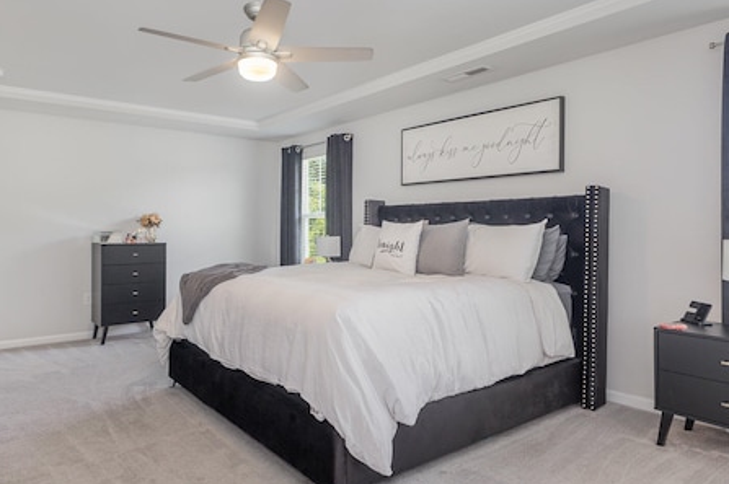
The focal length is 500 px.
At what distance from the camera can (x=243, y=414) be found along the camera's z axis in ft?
8.92

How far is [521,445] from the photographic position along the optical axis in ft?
9.46

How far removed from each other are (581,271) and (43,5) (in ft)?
12.5

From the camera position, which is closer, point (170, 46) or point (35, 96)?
point (170, 46)

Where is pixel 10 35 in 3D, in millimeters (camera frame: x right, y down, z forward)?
(-2389, -1397, 3085)

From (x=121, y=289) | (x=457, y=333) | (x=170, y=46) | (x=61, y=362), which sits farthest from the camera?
(x=121, y=289)

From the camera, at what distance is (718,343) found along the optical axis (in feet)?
9.02

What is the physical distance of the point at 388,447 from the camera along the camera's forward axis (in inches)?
84.3

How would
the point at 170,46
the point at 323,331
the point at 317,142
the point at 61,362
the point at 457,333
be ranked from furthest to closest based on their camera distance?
the point at 317,142
the point at 61,362
the point at 170,46
the point at 457,333
the point at 323,331

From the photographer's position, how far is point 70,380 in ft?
12.1

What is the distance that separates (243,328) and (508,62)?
2.72m

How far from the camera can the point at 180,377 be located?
3430mm

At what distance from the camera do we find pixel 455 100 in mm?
4580

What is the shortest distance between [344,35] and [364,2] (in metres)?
0.49

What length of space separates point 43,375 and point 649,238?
459 centimetres

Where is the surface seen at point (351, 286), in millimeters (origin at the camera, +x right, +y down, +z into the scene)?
(-84, 242, 2777)

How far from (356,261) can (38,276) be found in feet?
11.0

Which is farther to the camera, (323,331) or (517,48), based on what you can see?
(517,48)

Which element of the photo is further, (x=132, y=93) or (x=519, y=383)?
(x=132, y=93)

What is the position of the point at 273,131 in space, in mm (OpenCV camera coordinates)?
(-1145, -1370, 6033)

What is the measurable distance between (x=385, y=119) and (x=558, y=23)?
2258mm

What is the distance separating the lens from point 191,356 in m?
3.28

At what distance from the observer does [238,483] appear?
232 cm
